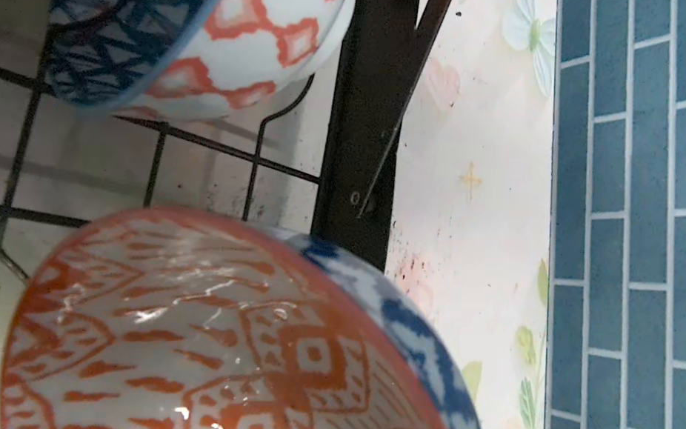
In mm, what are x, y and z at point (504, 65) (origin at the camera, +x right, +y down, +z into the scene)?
(129, -110, 381)

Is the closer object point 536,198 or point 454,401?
point 454,401

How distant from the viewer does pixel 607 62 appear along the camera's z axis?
1.497 ft

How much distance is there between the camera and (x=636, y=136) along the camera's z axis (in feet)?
1.383

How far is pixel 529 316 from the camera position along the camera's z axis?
1.292ft

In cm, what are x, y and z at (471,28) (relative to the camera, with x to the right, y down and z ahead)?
(9.5, -12.6, 35.6)

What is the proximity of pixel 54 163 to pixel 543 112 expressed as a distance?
350 millimetres

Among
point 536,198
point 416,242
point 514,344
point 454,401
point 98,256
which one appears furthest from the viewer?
point 536,198

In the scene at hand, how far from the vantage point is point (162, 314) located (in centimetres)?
13.9

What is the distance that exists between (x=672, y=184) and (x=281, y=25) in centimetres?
39.7

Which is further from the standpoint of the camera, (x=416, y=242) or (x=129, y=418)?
(x=416, y=242)

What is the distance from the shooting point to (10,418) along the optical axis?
5.28 inches

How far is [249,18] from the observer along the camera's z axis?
130 millimetres

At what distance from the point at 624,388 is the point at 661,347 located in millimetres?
51

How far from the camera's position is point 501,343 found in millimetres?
368

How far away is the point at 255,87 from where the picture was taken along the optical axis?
151mm

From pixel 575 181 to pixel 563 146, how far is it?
39 mm
